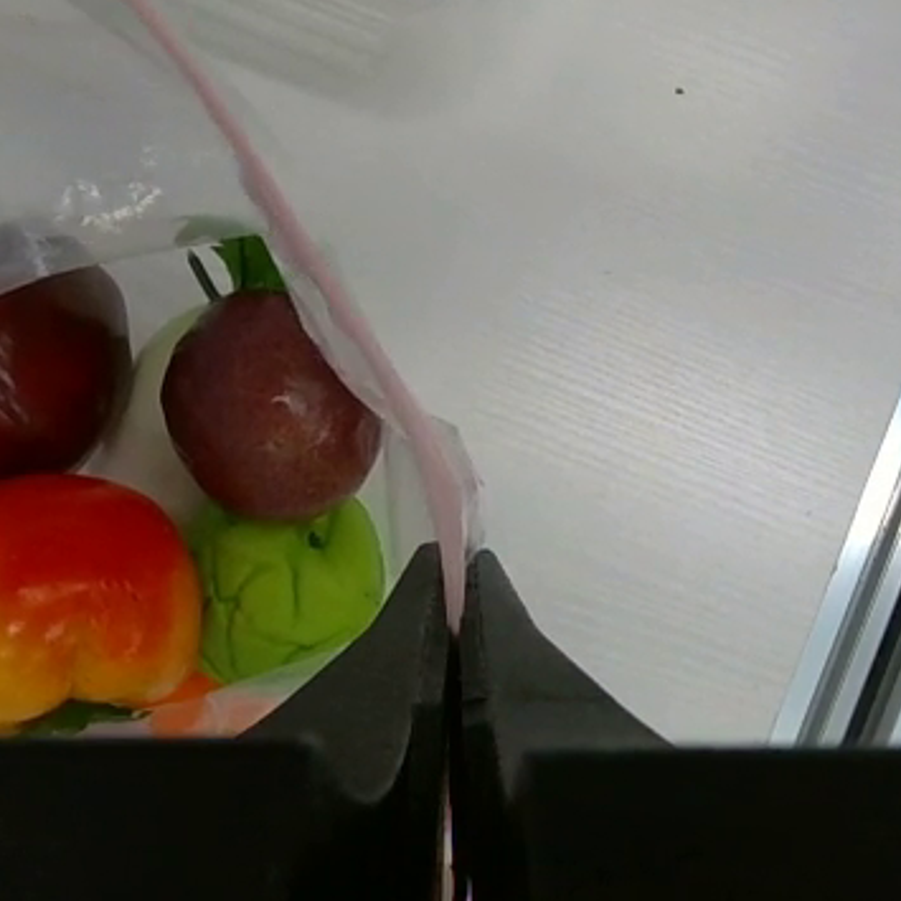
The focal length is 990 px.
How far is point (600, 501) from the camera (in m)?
0.39
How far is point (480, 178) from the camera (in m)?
0.39
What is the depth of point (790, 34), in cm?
39.4
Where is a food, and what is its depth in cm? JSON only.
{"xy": [46, 592], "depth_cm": 23.6}
